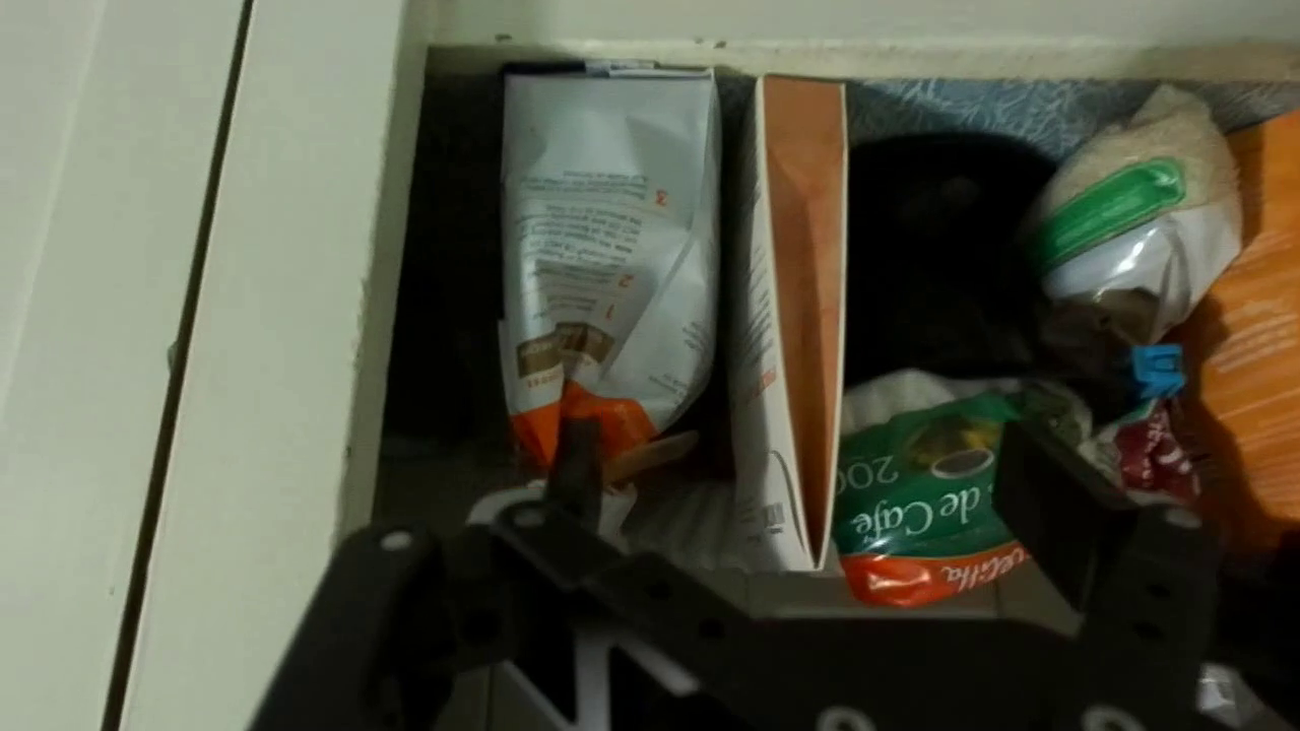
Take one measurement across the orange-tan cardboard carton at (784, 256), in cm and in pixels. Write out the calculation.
Physical span ~ 16.1 cm
Edges: (778, 568), (789, 76)
Apparent span = sqrt((789 - 778)**2 + (568 - 76)**2) = 492 px
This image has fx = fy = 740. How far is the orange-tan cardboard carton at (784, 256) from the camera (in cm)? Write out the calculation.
Distance from the camera = focal length * physical span / apparent span = 740 * 16.1 / 492 = 24.2 cm
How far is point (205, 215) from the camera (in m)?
0.20
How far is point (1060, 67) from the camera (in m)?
0.25
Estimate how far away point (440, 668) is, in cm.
11.1
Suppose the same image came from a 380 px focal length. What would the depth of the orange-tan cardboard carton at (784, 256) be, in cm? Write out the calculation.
Distance from the camera = focal length * physical span / apparent span = 380 * 16.1 / 492 = 12.4 cm
